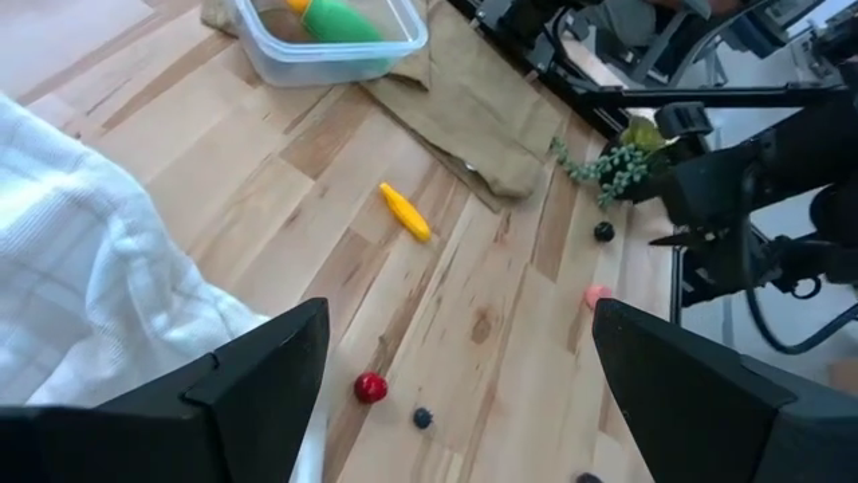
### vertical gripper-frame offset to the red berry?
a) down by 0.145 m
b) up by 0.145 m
a) down by 0.145 m

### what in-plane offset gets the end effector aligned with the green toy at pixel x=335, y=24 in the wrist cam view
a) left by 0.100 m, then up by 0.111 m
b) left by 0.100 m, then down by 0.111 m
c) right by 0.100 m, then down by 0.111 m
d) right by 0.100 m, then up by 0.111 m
a) left by 0.100 m, then up by 0.111 m

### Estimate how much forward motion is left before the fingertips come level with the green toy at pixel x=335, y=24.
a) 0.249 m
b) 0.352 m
b) 0.352 m

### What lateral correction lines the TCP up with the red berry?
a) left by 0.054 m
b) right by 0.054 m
a) left by 0.054 m

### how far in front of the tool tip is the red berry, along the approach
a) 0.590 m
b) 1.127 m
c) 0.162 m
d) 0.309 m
c) 0.162 m

